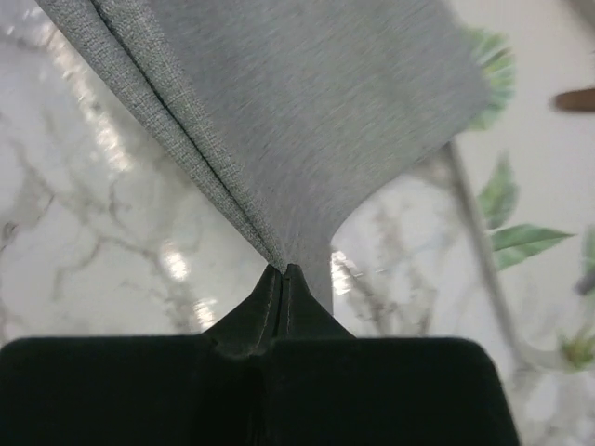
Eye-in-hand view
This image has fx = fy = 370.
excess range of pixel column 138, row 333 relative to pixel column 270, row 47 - 4.7 cm
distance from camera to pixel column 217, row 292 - 26.1 cm
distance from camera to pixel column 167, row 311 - 26.0 cm
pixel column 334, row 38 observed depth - 22.7 cm
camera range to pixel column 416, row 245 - 27.1 cm
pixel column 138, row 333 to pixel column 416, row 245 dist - 21.1 cm
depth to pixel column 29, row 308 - 25.0 cm
